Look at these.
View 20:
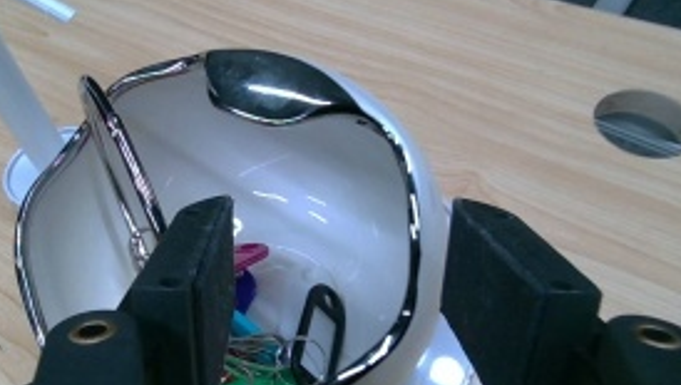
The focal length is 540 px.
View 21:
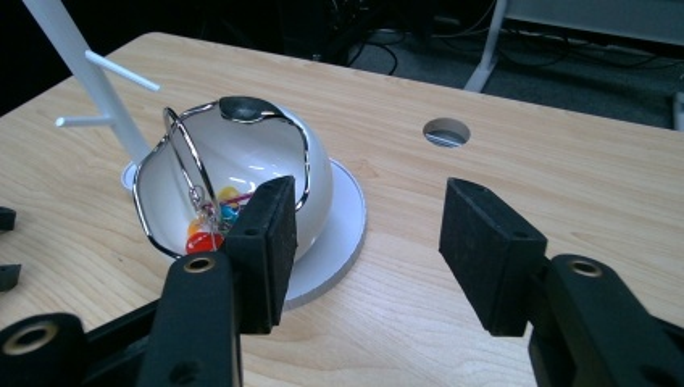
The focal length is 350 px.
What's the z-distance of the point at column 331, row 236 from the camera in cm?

roughly 28 cm

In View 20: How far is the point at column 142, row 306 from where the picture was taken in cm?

roughly 7 cm

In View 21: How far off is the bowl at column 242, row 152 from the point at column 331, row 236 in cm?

roughly 10 cm

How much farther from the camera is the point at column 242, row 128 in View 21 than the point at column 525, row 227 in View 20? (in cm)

18 cm

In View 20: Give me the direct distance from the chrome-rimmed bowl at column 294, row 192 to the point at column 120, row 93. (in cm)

roughly 7 cm

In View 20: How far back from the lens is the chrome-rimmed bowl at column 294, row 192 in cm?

roughly 21 cm

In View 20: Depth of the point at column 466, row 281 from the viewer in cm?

roughly 10 cm

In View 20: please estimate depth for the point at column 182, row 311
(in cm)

roughly 7 cm

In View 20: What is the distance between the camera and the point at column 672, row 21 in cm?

roughly 137 cm

